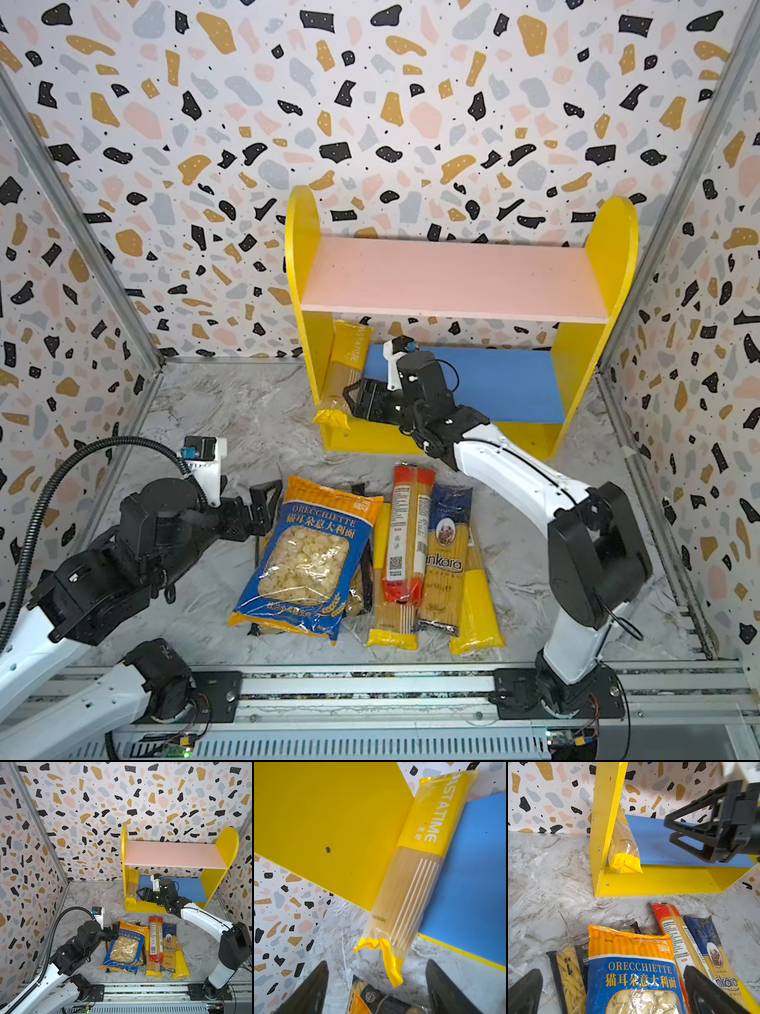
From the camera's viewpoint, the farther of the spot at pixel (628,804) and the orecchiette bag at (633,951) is the spot at pixel (628,804).
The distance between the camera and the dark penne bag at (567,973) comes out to 24.5 centimetres.
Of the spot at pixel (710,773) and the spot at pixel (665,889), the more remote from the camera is the spot at pixel (710,773).
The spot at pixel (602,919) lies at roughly 38.4 centimetres from the camera.
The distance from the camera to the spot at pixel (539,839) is 48.0 centimetres.
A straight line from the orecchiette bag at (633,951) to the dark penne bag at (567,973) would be 13.0 centimetres long.
